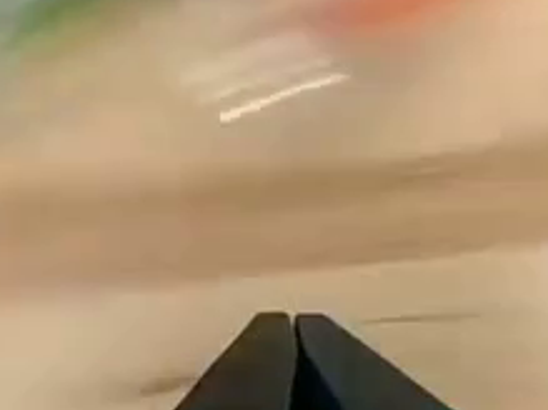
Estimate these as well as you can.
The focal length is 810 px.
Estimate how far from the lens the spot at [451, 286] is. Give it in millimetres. 160 mm
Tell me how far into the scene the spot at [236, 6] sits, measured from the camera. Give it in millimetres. 167 mm
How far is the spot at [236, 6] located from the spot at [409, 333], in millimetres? 75 mm
